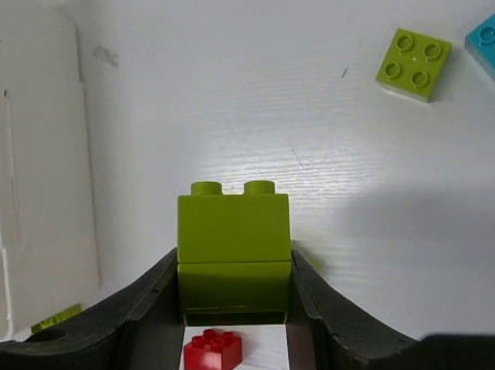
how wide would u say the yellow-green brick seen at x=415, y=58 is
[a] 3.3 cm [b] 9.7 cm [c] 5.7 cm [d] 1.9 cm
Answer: a
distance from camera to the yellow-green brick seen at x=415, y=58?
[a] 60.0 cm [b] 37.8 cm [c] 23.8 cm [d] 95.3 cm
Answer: c
